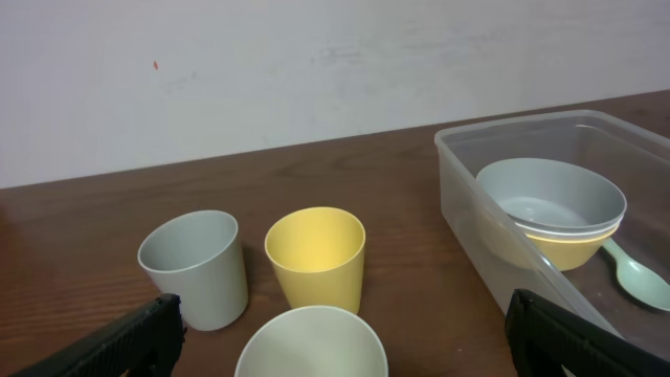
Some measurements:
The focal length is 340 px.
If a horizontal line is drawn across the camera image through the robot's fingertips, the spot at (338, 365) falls below it.
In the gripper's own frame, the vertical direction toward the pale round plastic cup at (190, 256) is down.
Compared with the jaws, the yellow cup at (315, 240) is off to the left.
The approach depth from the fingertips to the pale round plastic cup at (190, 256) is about 17.8cm.
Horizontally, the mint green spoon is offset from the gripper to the right.
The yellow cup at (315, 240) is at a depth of 30.0cm.
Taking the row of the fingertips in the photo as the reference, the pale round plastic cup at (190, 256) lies above it.
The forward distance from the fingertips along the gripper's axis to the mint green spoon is 15.1cm.
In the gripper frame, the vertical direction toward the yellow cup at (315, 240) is down.
